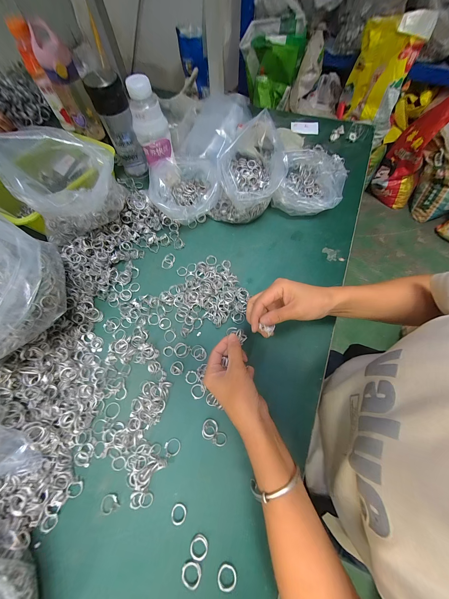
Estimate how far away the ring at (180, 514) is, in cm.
27.9
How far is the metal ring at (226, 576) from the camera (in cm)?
25.5
